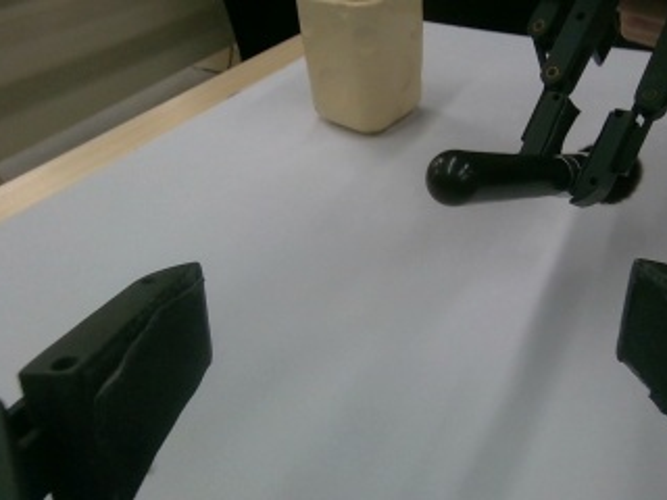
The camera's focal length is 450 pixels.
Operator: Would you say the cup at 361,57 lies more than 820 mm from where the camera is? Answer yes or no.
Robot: no
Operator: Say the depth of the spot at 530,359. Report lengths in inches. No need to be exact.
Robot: 9 in.
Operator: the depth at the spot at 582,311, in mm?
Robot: Close to 239 mm.
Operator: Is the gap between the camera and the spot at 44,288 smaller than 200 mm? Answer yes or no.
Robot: no
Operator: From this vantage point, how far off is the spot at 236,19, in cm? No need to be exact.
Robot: About 134 cm.
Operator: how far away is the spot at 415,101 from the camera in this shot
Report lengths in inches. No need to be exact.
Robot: The camera is 16 in from the spot at 415,101.
